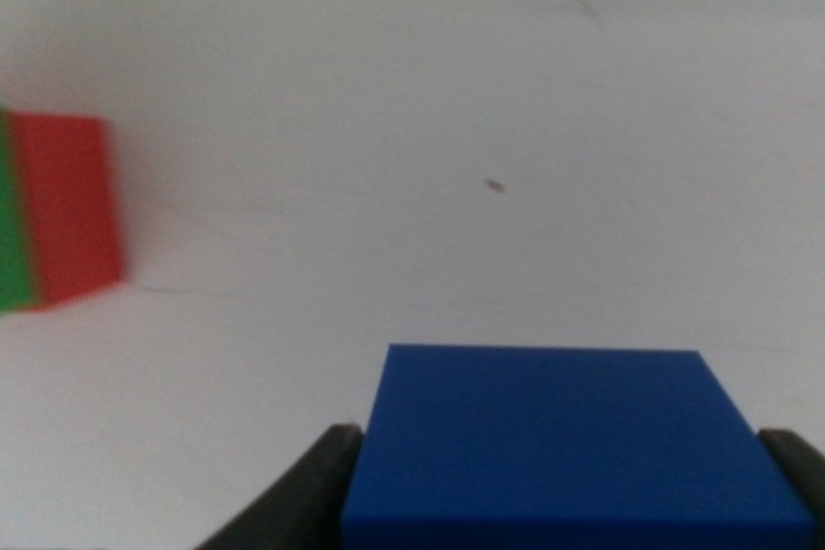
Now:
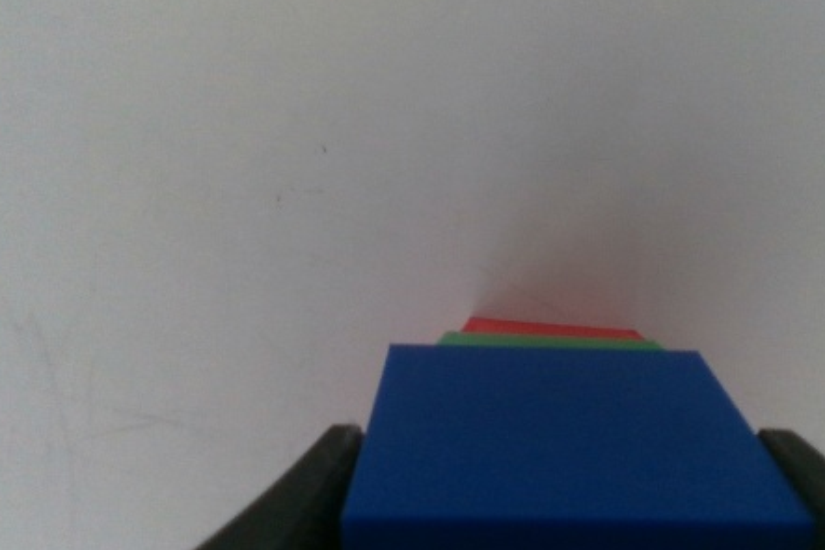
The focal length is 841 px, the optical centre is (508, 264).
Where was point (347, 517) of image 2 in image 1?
on the gripper
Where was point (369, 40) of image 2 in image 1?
out of view
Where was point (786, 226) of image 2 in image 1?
out of view
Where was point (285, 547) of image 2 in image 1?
on the gripper
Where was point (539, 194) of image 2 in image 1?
out of view
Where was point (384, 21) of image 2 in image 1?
out of view
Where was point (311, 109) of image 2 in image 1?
out of view
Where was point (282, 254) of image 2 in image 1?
out of view
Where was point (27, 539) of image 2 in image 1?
out of view
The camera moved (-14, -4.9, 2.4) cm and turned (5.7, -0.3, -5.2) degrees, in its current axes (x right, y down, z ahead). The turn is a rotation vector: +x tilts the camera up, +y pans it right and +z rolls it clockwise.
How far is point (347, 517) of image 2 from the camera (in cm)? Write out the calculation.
In image 1: it moves with the camera, so can't triangulate
Estimated depth ≈ 8.9 cm
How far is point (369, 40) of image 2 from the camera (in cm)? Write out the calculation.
In image 1: out of view, so can't triangulate
Estimated depth ≈ 23.2 cm
